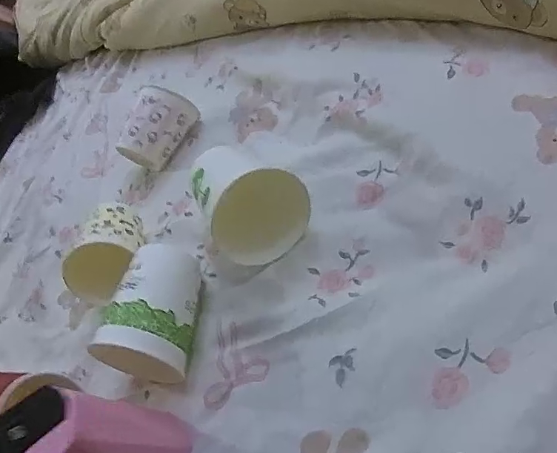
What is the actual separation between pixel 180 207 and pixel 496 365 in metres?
0.293

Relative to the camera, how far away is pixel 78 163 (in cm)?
54.9

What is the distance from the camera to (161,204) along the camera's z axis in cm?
42.3

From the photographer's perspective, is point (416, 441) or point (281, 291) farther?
point (281, 291)

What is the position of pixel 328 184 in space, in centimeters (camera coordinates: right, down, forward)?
(3.6, -3.1, 33.0)

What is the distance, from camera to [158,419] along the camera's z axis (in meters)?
0.257

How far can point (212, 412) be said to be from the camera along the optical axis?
10.68 inches

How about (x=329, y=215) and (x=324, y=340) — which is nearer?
(x=324, y=340)

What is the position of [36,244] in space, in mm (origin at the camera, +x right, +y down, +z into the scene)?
(-292, 10, 502)

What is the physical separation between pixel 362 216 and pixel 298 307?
73 mm

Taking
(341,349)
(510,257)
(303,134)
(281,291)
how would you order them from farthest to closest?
(303,134), (281,291), (341,349), (510,257)

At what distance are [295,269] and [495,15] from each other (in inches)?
9.58

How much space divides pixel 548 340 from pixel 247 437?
0.588 feet

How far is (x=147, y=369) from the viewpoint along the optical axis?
0.286 metres

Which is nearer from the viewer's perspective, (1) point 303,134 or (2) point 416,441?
(2) point 416,441

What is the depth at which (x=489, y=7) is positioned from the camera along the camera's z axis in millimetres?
283

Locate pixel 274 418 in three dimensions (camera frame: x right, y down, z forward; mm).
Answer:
(-2, 111, 250)

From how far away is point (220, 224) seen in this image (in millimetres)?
285

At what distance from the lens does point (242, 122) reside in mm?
425

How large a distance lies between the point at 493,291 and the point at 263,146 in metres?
0.232

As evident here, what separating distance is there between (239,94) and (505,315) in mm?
334

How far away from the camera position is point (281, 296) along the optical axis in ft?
0.969

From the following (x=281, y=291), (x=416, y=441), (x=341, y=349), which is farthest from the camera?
(x=281, y=291)
